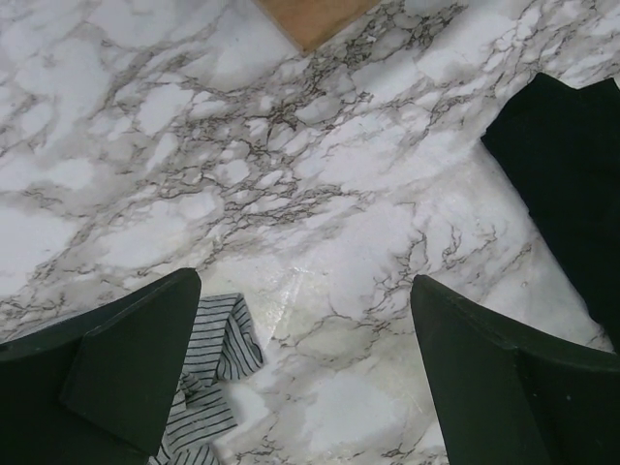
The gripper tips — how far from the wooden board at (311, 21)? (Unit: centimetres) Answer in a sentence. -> Distance from the claw tips to the wooden board is estimated at 28.5 cm.
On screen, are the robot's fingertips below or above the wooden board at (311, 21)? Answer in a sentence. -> In the picture, the robot's fingertips are below the wooden board at (311, 21).
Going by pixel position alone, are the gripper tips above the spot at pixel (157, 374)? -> Yes.
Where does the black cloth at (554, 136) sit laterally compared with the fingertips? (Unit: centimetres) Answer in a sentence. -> The lateral offset of the black cloth at (554, 136) from the gripper fingertips is 19.0 cm to the right.
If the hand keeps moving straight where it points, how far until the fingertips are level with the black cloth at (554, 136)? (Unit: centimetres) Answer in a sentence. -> Along where the gripper points, the separation between its tips and the black cloth at (554, 136) is 16.0 cm.
